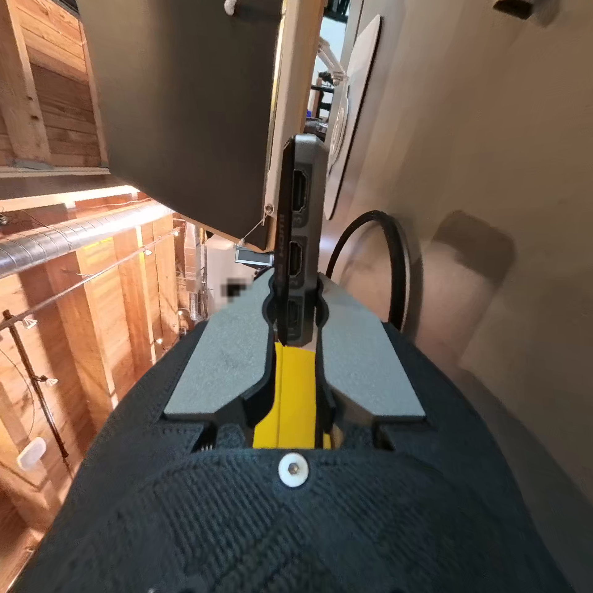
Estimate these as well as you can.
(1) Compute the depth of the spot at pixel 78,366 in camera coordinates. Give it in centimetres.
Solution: ~354.4cm
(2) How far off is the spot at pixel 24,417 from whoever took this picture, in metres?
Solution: ~2.867m
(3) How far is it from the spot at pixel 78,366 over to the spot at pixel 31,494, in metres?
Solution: ~1.452m
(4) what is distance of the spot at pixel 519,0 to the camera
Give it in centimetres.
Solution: ~8.2cm
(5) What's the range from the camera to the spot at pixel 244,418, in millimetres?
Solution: ~70mm
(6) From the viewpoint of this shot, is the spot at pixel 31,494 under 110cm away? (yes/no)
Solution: no
